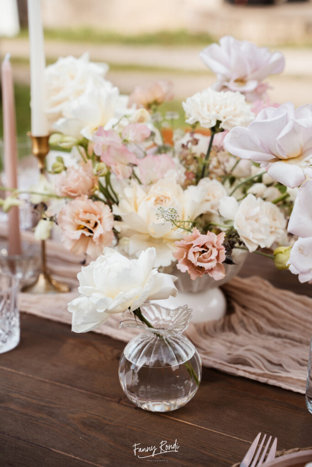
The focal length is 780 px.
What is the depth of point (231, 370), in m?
0.832
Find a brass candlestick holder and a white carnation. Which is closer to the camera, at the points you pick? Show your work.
Brass candlestick holder: pixel (43, 276), depth: about 102.5 cm
White carnation: pixel (217, 109), depth: about 78.9 cm
Depths: 78.9 < 102.5
Closer to the camera: white carnation
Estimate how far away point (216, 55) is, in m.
0.875
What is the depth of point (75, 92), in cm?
92.0
